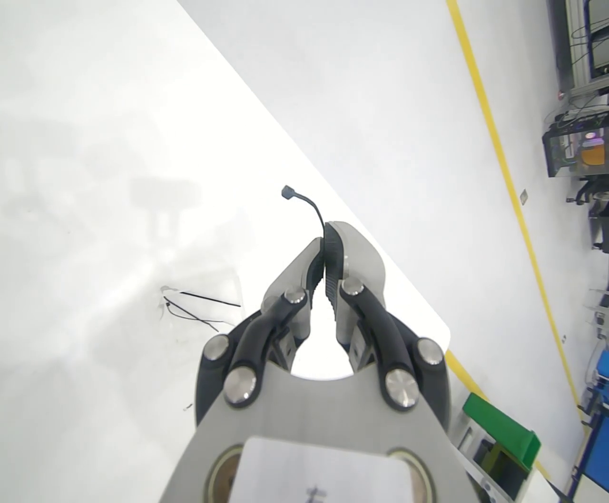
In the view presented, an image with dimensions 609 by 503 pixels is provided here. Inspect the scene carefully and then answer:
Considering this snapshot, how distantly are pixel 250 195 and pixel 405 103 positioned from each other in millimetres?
1316

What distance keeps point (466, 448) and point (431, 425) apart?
3005mm

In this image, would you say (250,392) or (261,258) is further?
(261,258)

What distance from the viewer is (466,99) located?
1.47m

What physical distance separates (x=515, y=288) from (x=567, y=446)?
14.396ft

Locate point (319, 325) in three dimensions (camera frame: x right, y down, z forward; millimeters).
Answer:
(-7, 165, 388)

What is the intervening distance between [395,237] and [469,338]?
1.32 m

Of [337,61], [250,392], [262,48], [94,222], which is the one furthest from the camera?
[337,61]

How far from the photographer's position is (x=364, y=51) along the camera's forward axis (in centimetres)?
108.3

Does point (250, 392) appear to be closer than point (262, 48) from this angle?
Yes

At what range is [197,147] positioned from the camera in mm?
269

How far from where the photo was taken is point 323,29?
975 millimetres

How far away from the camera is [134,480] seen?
282 mm

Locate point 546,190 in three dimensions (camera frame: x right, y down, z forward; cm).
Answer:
(227.4, -45.8, 215.5)

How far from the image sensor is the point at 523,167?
191.1cm

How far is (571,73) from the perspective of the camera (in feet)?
6.37

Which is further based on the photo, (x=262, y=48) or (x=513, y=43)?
(x=513, y=43)

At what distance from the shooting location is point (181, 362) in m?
0.29

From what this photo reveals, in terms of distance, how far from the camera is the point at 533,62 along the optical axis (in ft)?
5.78

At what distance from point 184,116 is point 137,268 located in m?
0.19

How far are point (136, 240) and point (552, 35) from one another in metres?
3.26

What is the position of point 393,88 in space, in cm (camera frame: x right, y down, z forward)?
(39.6, -82.7, 119.1)

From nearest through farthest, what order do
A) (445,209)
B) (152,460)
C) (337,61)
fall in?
(152,460) → (337,61) → (445,209)
